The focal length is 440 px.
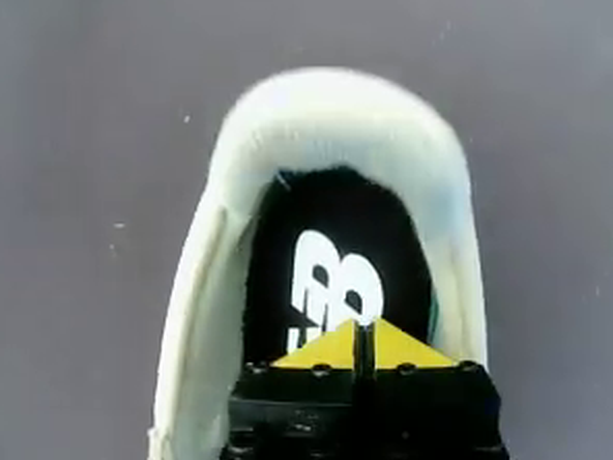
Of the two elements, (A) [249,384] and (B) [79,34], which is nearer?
(A) [249,384]

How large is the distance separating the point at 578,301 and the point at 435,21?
151 mm

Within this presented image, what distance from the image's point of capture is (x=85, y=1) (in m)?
0.191

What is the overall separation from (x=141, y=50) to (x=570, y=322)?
0.240 m

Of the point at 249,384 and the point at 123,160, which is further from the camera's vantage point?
the point at 123,160

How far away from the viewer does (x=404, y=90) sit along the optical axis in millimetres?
182

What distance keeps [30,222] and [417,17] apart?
214mm

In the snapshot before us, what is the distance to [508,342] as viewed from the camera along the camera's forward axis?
174 mm

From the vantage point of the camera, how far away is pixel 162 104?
0.185m

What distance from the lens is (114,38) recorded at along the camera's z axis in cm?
18.8

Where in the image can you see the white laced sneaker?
[330, 110]

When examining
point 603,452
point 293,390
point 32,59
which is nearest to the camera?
point 293,390

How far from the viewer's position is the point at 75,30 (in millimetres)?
190

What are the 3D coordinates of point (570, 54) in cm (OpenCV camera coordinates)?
(13.5, -8.7, 18.1)

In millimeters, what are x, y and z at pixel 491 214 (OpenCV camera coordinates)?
(80, -5, 178)

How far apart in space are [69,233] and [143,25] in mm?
105

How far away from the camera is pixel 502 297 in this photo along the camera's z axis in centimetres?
17.5

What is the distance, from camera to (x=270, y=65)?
18.5cm
